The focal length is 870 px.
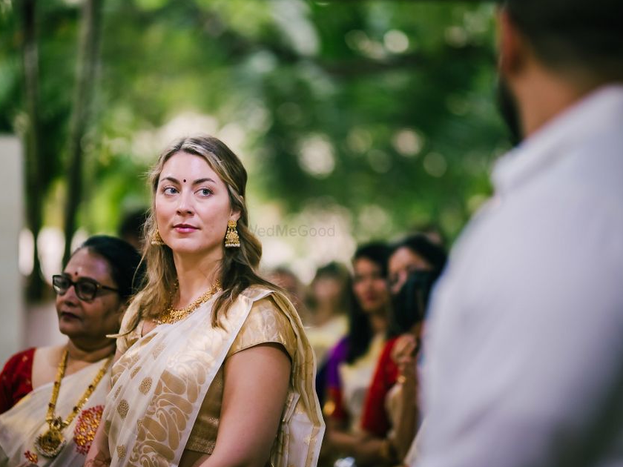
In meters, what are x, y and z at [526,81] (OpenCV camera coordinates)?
(0.38, -0.27, 1.54)

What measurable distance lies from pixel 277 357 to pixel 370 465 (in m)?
1.97

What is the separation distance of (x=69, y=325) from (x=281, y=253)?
10.3 meters

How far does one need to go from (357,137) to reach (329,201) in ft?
3.92

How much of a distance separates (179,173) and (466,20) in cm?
1041

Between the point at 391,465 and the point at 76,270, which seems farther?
the point at 391,465

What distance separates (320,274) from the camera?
26.0 ft

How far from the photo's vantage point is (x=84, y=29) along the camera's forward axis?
8027 millimetres

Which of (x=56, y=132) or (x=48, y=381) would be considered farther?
(x=56, y=132)

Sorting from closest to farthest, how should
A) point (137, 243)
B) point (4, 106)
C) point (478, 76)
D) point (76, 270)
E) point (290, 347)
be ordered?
point (290, 347) → point (76, 270) → point (137, 243) → point (4, 106) → point (478, 76)

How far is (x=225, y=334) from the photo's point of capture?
8.80 ft

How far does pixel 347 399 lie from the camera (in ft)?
16.9

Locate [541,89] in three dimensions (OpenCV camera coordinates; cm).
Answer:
(40, -25, 152)

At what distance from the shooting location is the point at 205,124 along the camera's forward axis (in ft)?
45.7

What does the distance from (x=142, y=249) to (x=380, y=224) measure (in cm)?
1258

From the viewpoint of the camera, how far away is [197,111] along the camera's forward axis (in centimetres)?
1333

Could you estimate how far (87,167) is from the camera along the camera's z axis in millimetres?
10602

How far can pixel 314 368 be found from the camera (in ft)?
9.44

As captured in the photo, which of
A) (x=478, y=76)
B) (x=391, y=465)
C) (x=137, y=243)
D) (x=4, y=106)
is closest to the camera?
(x=391, y=465)

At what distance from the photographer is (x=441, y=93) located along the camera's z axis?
13.3m

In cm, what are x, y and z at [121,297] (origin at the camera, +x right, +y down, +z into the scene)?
(-72, 24, 328)

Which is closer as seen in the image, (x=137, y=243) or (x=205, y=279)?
(x=205, y=279)

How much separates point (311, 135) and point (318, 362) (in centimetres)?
828
